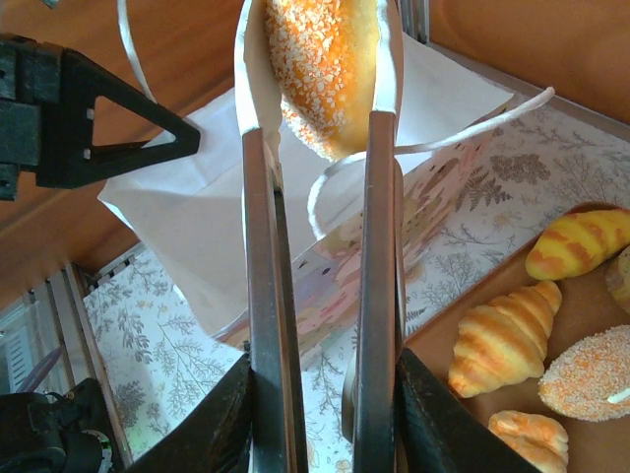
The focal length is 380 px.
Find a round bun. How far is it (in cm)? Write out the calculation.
Position in the image: (585, 384)
Opposite edges: (584, 339), (584, 420)
Apparent size = 420 - 339 = 81 px
Actual size ≈ 6.6 cm
Depth = focal length * actual size / apparent size = 380 * 6.6 / 81 = 31.0 cm
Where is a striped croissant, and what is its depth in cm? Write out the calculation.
Position in the image: (499, 350)
Opposite edges: (492, 299), (517, 382)
Apparent size = sqrt((517 - 492)^2 + (382 - 299)^2) = 87 px
Actual size ≈ 7.9 cm
Depth = focal length * actual size / apparent size = 380 * 7.9 / 87 = 34.5 cm
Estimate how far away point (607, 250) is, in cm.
38.3
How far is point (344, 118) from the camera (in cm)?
15.2
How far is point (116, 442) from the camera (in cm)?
44.2
